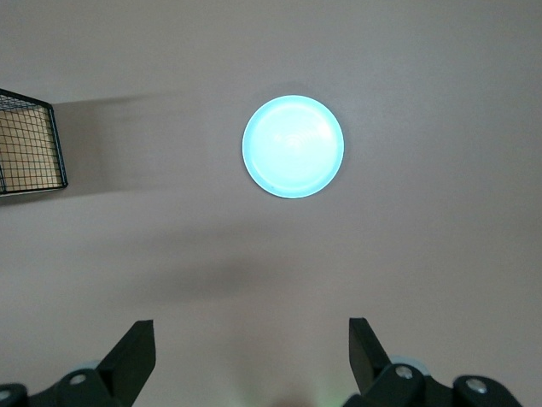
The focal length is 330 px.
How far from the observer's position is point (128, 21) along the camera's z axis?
1.954 ft

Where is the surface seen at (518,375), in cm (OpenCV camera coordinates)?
(50.2, 34.9, 66.0)

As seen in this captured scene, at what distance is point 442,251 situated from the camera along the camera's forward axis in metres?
0.63

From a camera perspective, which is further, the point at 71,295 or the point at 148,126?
the point at 71,295

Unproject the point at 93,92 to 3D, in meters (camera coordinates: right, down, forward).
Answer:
(-0.330, -0.206, 0.612)

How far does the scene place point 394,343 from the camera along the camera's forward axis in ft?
2.16

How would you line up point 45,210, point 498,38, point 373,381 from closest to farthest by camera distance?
point 373,381, point 498,38, point 45,210

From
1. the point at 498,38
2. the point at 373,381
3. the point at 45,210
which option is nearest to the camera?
the point at 373,381

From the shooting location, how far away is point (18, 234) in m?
0.65

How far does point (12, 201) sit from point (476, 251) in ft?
2.98

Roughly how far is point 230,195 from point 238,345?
0.999 feet

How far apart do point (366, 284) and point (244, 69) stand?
18.43 inches

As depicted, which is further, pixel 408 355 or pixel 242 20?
pixel 408 355

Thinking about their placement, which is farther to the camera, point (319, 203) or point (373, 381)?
point (319, 203)

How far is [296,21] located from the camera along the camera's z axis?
0.59 meters

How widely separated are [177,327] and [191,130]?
392mm

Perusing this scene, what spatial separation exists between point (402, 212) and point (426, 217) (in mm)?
47

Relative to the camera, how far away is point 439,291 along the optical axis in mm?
643

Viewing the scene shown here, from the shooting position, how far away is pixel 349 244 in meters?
0.64

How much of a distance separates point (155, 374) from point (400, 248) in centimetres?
56.0

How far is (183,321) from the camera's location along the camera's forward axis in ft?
2.18

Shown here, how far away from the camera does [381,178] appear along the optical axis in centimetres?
61.9

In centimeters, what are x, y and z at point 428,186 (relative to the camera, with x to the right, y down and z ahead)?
(29.7, -3.1, 61.9)
